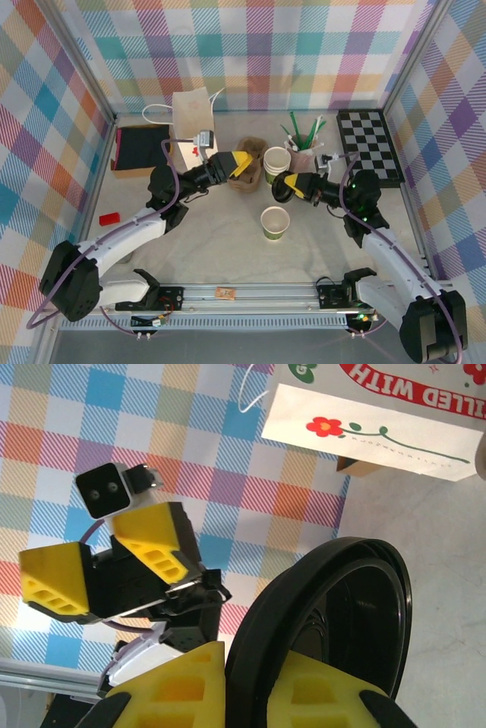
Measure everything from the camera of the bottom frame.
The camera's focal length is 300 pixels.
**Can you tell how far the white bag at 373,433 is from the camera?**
About 0.32 metres.

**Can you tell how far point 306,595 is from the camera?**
About 0.08 metres.

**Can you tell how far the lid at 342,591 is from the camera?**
About 0.14 metres.

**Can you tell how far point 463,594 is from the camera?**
About 0.35 metres.

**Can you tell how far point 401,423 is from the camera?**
About 0.29 metres.

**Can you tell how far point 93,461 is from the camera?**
About 0.76 metres.

